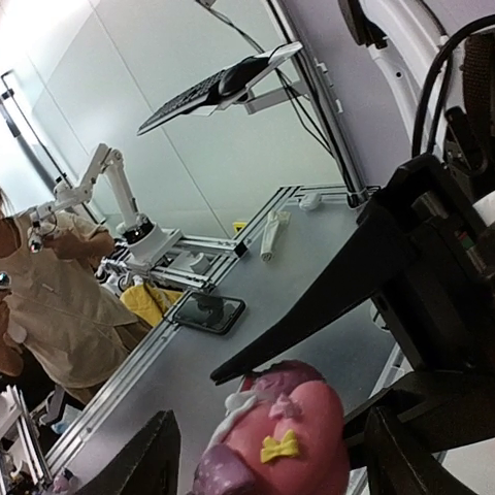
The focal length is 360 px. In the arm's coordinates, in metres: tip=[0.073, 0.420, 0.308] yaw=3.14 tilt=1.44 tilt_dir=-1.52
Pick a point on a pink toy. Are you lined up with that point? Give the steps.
Pink toy: pixel (277, 443)
Going straight down, the gripper lands at: (271, 428)
Gap right in the picture ≈ 0.009 m
Gap up in the picture ≈ -0.014 m
Picture right, in the arm's axes = (cos(yaw), sin(yaw)) = (cos(3.14), sin(3.14)) = (-1.000, 0.002)
Picture up, in the arm's axes = (-sin(yaw), cos(yaw)) = (-0.002, -1.000)
Move = gap right · picture right + gap up · picture up = 0.009 · (-1.000, 0.002) + (-0.014) · (-0.002, -1.000) = (-0.009, 0.014) m
Target = tip + move = (0.073, 0.420) + (-0.009, 0.014) = (0.064, 0.434) m
Length of the move = √((-0.009)² + 0.014²) = 0.017 m
Lined up (within 0.02 m)? 0.017 < 0.02, so yes
